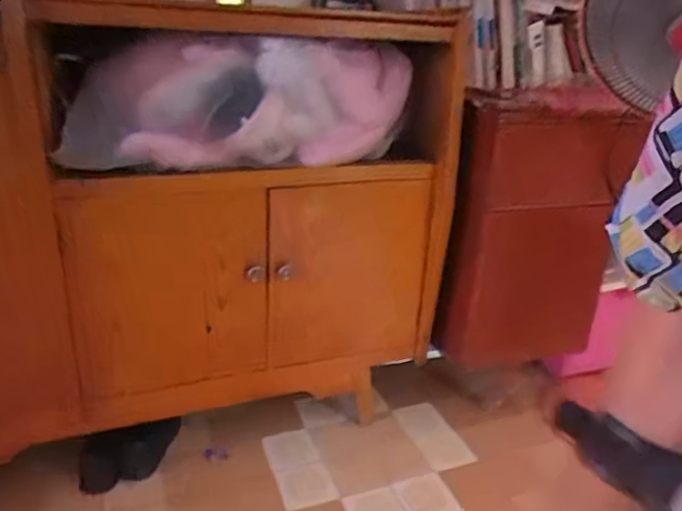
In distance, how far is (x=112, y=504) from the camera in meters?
1.18

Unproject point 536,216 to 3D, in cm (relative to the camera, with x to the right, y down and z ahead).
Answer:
(48.1, -9.5, 133.8)

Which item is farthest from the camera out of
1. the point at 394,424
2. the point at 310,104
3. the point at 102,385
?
the point at 394,424

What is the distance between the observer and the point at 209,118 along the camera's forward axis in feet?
3.43

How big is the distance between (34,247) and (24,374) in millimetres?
265

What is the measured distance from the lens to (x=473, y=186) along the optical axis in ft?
4.16

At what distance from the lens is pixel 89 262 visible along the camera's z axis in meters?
1.06

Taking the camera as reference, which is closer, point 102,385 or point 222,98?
point 222,98

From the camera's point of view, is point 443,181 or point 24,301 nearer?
point 24,301

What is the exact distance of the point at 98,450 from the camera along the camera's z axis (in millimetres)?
1184

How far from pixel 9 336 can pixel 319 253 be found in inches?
25.43

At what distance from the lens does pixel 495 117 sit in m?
1.12

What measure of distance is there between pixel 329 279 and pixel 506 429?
2.191 feet

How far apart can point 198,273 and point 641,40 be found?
979 millimetres

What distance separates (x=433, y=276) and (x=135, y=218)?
0.75m

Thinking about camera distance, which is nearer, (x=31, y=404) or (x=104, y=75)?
(x=104, y=75)

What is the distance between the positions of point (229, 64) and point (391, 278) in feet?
2.19

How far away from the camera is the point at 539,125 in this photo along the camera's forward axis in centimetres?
114.1

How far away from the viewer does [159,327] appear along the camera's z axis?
1.16m

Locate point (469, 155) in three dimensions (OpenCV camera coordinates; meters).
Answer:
(0.284, -0.220, 1.199)

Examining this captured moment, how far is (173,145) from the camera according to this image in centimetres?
96.7

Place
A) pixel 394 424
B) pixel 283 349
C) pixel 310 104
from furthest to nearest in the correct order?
pixel 394 424 > pixel 283 349 > pixel 310 104

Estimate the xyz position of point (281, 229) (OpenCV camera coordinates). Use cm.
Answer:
(-12.6, -5.5, 115.1)
